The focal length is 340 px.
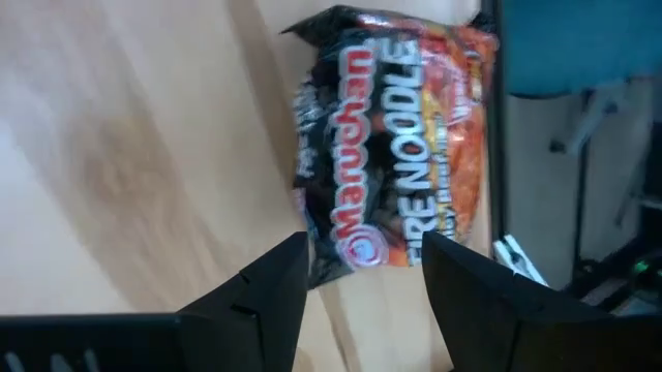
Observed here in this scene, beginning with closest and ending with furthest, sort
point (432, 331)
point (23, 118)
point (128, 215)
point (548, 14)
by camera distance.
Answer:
1. point (23, 118)
2. point (128, 215)
3. point (548, 14)
4. point (432, 331)

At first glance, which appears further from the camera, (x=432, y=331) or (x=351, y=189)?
(x=432, y=331)

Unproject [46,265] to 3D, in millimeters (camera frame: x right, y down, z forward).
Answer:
(-120, 31, 137)

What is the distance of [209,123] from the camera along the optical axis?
14.9 cm

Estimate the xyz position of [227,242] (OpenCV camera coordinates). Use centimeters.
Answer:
(-5.4, 2.7, 17.0)

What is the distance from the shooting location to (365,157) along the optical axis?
142 millimetres

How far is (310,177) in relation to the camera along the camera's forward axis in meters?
0.144

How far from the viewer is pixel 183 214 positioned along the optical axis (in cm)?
15.6

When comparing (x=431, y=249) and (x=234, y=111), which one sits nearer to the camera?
(x=431, y=249)

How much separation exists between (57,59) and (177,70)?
4.0cm

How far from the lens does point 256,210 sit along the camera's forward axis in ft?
0.562

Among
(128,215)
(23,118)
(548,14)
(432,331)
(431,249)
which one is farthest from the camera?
(432,331)

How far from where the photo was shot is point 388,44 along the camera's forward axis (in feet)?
0.443

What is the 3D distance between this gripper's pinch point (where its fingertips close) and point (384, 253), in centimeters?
4.3

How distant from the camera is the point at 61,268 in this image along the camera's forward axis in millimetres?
140

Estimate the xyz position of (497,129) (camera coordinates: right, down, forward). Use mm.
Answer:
(113, -41, 231)

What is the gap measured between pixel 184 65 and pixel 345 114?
70 millimetres

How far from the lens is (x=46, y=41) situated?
0.117 metres

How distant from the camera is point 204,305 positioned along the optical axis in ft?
0.199

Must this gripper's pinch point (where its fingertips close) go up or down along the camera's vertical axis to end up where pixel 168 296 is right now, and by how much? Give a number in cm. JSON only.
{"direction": "down", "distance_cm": 3.4}

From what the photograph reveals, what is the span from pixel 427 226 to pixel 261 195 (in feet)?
0.273

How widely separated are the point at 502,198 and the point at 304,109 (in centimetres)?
18.6

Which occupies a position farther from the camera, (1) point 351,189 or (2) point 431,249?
(1) point 351,189

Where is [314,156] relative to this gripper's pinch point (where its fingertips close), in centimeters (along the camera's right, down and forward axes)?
(-1.8, -3.3, 3.2)

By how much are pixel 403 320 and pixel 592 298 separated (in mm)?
236

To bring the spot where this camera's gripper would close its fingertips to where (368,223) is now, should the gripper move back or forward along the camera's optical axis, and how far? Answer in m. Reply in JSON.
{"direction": "forward", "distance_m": 0.037}

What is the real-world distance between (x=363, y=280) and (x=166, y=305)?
11.6 centimetres
